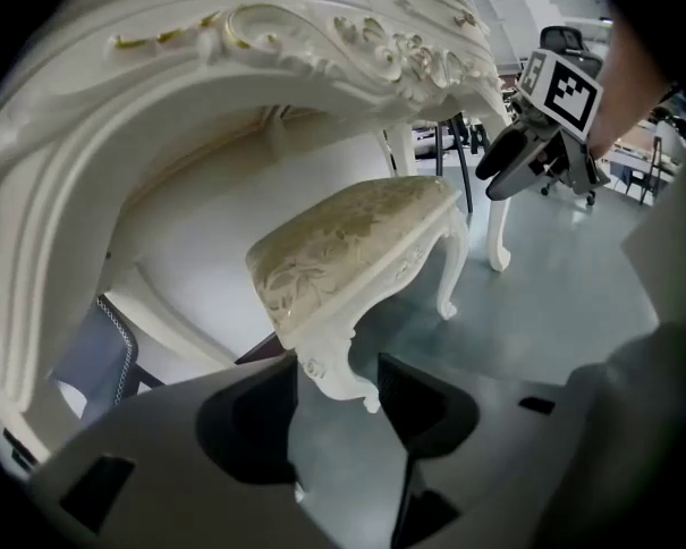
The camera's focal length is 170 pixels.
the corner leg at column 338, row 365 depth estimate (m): 0.193
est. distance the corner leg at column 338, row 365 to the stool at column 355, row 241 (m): 0.148
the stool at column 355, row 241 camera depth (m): 0.171
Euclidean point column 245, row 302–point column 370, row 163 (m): 0.658
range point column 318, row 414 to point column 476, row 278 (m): 0.683
